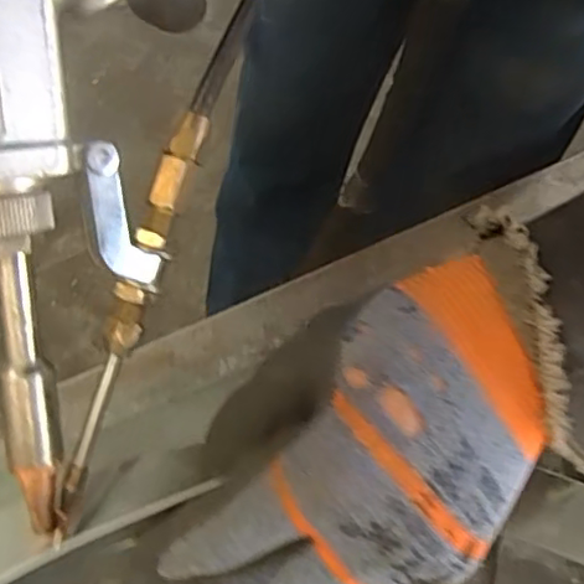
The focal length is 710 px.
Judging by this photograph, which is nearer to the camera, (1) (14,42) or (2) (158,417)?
(1) (14,42)

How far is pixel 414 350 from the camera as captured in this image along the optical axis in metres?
0.21

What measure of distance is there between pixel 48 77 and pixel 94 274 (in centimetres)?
93.1

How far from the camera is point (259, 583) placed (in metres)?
0.22

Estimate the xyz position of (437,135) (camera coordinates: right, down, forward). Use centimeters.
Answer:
(11.5, -12.7, 57.7)

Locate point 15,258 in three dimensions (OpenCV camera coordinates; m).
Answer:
(-0.083, -0.010, 0.205)

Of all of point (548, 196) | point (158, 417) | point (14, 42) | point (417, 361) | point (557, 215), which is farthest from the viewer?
point (548, 196)

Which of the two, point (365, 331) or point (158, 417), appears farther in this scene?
point (158, 417)

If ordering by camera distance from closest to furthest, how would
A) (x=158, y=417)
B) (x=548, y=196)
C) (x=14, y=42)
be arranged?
(x=14, y=42) → (x=158, y=417) → (x=548, y=196)

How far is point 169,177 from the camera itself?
231 millimetres

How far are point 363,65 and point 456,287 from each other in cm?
45.3

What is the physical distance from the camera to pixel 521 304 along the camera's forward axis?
0.22 m

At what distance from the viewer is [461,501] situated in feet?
0.68

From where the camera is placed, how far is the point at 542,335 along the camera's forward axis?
21.0cm

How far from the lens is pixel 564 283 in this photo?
0.21 metres

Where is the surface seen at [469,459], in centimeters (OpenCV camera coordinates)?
(4.8, 4.6, 20.6)

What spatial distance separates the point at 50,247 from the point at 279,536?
1032 millimetres

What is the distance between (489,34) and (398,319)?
368mm

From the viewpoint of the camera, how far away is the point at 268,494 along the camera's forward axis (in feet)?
0.67

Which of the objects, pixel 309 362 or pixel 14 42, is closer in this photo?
pixel 14 42

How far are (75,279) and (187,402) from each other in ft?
2.86

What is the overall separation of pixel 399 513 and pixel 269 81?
1.618 feet

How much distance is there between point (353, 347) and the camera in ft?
0.72
